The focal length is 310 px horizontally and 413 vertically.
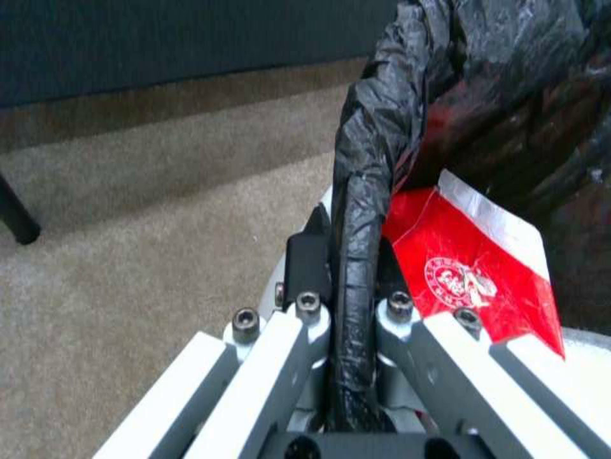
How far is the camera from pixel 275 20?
35.0 cm

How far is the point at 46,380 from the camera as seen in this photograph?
351 mm

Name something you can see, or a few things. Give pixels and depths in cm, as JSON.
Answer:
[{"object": "red packet", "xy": [471, 275], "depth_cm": 20.2}]

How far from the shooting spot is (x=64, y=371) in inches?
14.17

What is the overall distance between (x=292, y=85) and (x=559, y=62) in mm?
541

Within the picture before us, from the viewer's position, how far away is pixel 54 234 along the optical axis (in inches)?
16.30

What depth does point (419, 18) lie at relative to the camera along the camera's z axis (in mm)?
147

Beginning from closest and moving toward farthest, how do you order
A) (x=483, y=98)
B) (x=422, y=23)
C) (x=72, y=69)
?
1. (x=422, y=23)
2. (x=483, y=98)
3. (x=72, y=69)

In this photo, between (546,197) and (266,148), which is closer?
(546,197)

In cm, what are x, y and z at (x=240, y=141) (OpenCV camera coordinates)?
(-11.6, -11.7, 56.4)

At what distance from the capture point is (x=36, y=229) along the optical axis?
0.404 m

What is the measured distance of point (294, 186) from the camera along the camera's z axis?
1.837 ft

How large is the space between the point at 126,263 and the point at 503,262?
437mm

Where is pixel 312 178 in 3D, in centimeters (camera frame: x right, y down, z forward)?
(1.4, -6.9, 57.8)

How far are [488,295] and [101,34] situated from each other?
341mm

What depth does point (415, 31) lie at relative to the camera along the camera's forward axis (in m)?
0.142

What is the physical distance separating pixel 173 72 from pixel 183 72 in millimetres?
10

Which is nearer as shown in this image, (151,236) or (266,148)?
(151,236)
